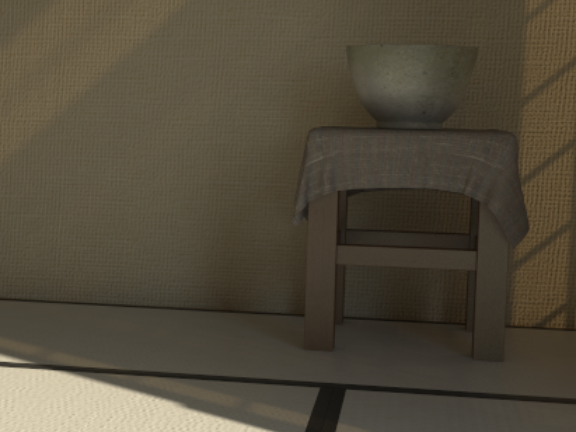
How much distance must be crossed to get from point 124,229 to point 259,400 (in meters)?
1.43

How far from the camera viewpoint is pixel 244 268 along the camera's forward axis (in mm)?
4010

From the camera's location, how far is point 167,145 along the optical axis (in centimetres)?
400

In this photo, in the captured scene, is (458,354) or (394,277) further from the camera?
(394,277)

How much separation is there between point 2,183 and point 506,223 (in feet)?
5.65

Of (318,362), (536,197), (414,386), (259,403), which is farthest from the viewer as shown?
(536,197)

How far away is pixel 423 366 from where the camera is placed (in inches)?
126

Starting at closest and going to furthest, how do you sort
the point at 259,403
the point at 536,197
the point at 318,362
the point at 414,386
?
the point at 259,403, the point at 414,386, the point at 318,362, the point at 536,197

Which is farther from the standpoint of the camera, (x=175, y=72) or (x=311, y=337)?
(x=175, y=72)

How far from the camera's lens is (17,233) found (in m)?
4.08

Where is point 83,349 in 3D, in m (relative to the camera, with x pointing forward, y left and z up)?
(3.22, 0.54, -0.35)

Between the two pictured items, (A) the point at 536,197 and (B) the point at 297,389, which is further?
(A) the point at 536,197

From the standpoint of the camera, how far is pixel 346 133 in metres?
3.28

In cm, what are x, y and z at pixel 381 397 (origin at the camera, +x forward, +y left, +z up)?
(282, -21, -41)

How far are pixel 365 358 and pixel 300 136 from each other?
37.0 inches

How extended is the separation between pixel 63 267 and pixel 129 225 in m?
0.27

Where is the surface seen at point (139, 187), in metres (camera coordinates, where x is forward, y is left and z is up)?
(4.02, 0.48, 0.09)

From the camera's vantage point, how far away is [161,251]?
403 centimetres

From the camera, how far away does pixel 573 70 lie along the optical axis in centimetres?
386

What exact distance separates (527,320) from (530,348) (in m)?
0.44

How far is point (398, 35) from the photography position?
390cm

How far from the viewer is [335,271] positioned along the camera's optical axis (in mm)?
3328

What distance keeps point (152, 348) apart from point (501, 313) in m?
0.91
